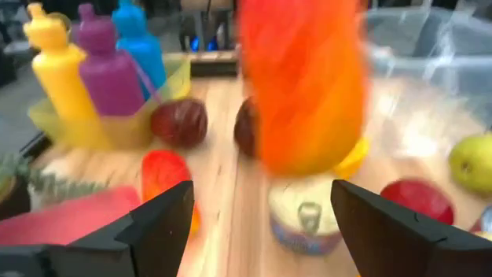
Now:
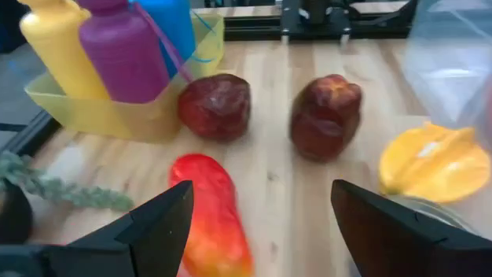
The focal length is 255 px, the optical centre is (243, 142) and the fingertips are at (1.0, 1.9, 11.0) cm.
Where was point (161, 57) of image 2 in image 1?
[139, 85]
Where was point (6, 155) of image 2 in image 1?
[17, 154]
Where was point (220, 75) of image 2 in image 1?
[185, 100]
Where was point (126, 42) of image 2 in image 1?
[113, 73]
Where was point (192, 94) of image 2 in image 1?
[161, 111]
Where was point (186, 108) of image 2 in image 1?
[157, 122]
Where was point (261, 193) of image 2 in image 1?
[212, 181]
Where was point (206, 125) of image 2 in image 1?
[172, 133]
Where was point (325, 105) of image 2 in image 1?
[256, 115]
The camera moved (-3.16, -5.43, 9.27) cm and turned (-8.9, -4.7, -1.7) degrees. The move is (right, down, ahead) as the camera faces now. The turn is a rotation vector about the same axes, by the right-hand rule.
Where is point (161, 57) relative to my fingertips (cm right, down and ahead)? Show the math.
Same point in image 1: (139, 85)
Lens distortion: small
Without the rotation = (139, 85) rotated by (8.9, 4.7, 1.7) degrees = (161, 41)
Disparity in y = 41 - 57 = -16 px
Pixels from centre = 41 - 142 = -101 px
Depth = (focal length · move down - pixels from centre · move ahead) / disparity = (255 · (-5.43) - (-101) · 9.27) / (-16) = (-1384.65 - (-936.27)) / (-16) = -448.38 / (-16) = 28.0 cm
Right of the camera = (x - centre x) · depth / focal length = (161 - 243) · 28.0 / 255 = -9.0 cm
Down from the camera = (y - centre y) · depth / focal length = (57 - 142) · 28.0 / 255 = -9.3 cm
From the fingertips = (right, down, depth) - fingertips = (-9.0, -9.3, 28.0) - (1.0, 1.9, 11.0) = (-10.0, -11.2, 17.0) cm
Between the fingers? no
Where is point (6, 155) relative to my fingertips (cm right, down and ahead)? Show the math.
Same point in image 1: (17, 154)
Lens distortion: small
Without the rotation = (17, 154) rotated by (8.9, 4.7, 1.7) degrees = (51, 109)
Disparity in y = 109 - 155 = -46 px
Pixels from centre = 109 - 142 = -33 px
Depth = (focal length · move down - pixels from centre · move ahead) / disparity = (255 · (-5.43) - (-33) · 9.27) / (-46) = (-1384.65 - (-305.91)) / (-46) = -1078.74 / (-46) = 23.5 cm
Right of the camera ≈ -22.2 cm
Down from the camera ≈ 1.2 cm
From the fingertips = (right, down, depth) - fingertips = (-22.2, 1.2, 23.5) - (1.0, 1.9, 11.0) = (-23.2, -0.7, 12.5) cm
Between the fingers? no
